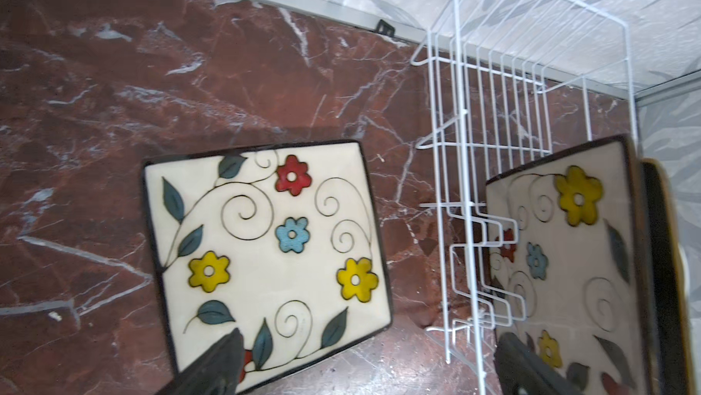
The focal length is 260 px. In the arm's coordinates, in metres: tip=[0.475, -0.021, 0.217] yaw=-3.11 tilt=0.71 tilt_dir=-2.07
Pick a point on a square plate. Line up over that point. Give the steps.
Square plate: pixel (263, 219)
Going straight down, the gripper lands at: (291, 278)
Offset right in the picture ≈ -0.029 m
Offset up in the picture ≈ 0.057 m
Picture right, in the arm's axes = (cos(yaw), sin(yaw)) = (cos(-3.11), sin(-3.11)) = (-1.000, -0.032)
Picture up, in the arm's axes = (-sin(yaw), cos(yaw)) = (0.032, -1.000)
Move = offset right * picture right + offset up * picture up = -0.029 * (-1.000, -0.032) + 0.057 * (0.032, -1.000) = (0.031, -0.056) m
New position = tip + move = (0.475, -0.021) + (0.031, -0.056) = (0.506, -0.077) m
Length of the move = sqrt(0.031^2 + (-0.056)^2) = 0.064 m
Lined up to begin with (within 0.02 m)? 0.064 >= 0.02, so no
